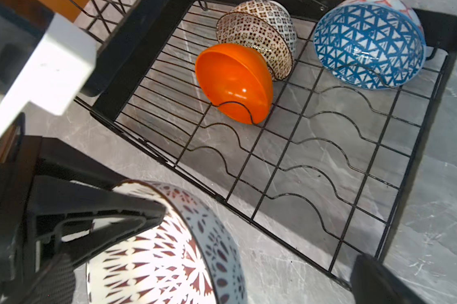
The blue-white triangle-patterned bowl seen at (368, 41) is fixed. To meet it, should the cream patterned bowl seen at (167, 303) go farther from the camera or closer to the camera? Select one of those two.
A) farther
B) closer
A
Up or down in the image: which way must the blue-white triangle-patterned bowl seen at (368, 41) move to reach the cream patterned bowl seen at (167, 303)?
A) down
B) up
A
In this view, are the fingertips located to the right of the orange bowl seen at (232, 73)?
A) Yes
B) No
B
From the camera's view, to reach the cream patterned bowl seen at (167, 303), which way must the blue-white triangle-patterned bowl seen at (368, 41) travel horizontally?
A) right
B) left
B
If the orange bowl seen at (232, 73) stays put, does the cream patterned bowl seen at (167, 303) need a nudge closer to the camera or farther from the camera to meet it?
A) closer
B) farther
B
